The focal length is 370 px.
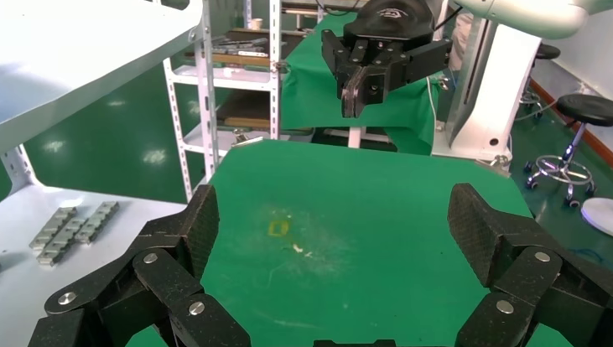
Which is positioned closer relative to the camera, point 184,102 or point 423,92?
point 423,92

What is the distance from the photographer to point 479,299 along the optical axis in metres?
0.504

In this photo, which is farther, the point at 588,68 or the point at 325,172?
the point at 588,68

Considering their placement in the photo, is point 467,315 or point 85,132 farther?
point 85,132

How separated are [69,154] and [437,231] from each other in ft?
7.890

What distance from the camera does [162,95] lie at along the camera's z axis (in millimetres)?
3090

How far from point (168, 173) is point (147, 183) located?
0.431ft

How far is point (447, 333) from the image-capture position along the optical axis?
0.457 metres

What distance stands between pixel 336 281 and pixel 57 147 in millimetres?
2478

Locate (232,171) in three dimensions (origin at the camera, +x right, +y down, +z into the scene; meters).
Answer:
(-0.147, -0.004, 0.730)

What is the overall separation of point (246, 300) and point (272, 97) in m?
1.149

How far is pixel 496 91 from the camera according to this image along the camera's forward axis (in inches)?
75.06

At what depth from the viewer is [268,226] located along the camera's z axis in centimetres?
60.1

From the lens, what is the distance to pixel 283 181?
712 millimetres

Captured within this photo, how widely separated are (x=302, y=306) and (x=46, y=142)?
2.597m

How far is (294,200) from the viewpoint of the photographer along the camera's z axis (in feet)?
2.177

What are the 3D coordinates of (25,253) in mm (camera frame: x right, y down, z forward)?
(-531, 151, 684)

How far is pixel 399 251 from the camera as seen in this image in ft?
1.873

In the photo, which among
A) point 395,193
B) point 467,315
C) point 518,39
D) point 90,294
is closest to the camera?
point 90,294

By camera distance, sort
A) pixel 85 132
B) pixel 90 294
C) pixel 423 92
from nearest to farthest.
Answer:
pixel 90 294 < pixel 423 92 < pixel 85 132

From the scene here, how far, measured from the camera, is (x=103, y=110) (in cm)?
281.4

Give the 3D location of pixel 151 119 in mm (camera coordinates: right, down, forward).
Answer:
(-1159, -405, 2716)

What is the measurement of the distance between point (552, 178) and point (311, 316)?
7.977ft
